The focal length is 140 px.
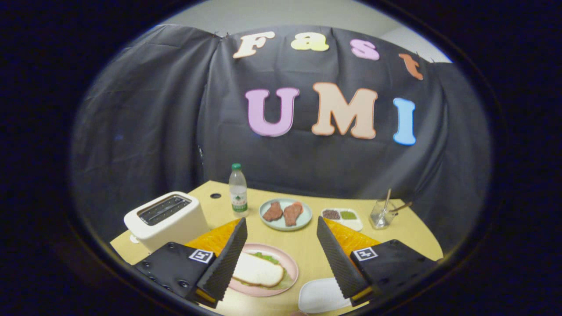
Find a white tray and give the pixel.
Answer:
(320, 296)

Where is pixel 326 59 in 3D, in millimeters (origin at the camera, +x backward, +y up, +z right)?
(-590, 690, 240)

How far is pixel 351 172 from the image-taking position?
725 millimetres

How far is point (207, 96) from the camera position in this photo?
0.71m

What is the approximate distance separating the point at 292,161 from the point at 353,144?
0.34m

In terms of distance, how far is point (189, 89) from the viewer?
62.7 cm

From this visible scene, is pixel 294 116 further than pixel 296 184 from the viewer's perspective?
No

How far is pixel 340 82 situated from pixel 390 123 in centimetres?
38.4

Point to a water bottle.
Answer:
(238, 191)

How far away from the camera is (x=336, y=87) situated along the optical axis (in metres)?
0.63

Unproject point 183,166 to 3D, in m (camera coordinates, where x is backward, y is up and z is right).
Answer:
(-0.750, -0.018, -0.640)

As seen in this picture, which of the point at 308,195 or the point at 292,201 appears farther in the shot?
the point at 308,195

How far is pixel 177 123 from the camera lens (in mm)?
654

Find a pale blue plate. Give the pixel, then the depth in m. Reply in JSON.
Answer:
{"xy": [286, 228], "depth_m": 0.444}

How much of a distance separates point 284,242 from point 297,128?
59.4 cm

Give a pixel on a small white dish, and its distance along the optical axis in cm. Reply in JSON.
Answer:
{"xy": [343, 218], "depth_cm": 50.5}

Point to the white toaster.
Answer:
(167,219)

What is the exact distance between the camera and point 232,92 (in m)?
0.72

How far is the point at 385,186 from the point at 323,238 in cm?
82.2

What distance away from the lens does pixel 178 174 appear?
29.06 inches

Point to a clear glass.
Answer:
(380, 214)

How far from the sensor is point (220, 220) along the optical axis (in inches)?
18.58
